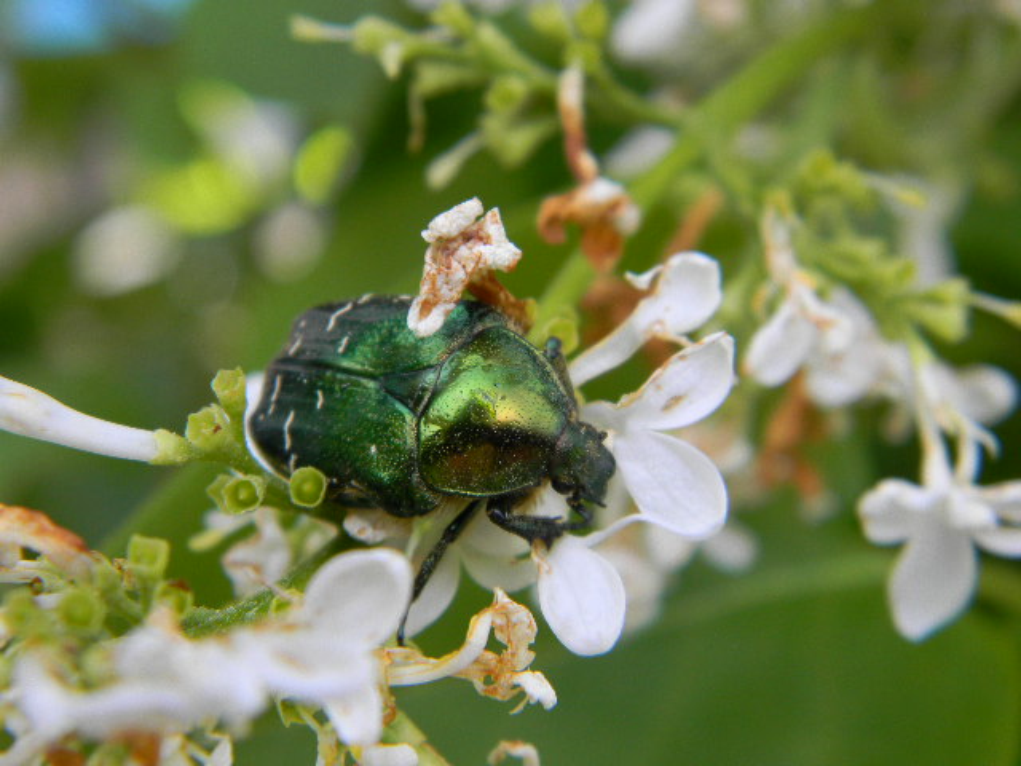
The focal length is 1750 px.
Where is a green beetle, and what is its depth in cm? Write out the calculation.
Position in the image: (429, 417)
Opposite edges: (267, 375), (614, 465)
Span in pixels = √((614 − 267)² + (465 − 375)²) = 358 px
Physical span ≈ 1.8 cm
Distance = focal length × physical span / span in pixels = 1750 × 1.8 / 358 = 8.8 cm
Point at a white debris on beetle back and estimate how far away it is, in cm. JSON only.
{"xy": [458, 260], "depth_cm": 8.6}
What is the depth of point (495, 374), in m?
0.089
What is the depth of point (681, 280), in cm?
9.2
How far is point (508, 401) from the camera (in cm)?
8.9
